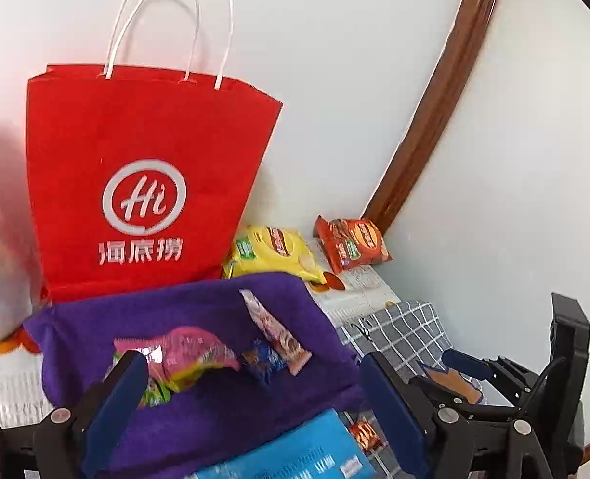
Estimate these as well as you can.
(1) Is the small blue packet at x=262, y=363 in front of the purple cloth bag at x=192, y=397, as seen from the camera?
A. No B. Yes
Solution: A
(2) For the blue tissue pack at x=283, y=474 and the small red snack packet at x=365, y=435, which is farther from the camera?
A. the blue tissue pack B. the small red snack packet
Solution: B
(3) Distance of the yellow chip bag at x=274, y=253 from the lens?
A. 46.9cm B. 87.6cm
Solution: A
(4) Can you estimate how far the purple cloth bag at x=192, y=397 is from the blue tissue pack at x=283, y=474?
A. 5.9cm B. 12.9cm
Solution: B
(5) Can you tell me whether the orange chip bag at x=353, y=243 or the long pink bar at x=274, y=332 is closer to the camera?
A. the orange chip bag B. the long pink bar
Solution: B
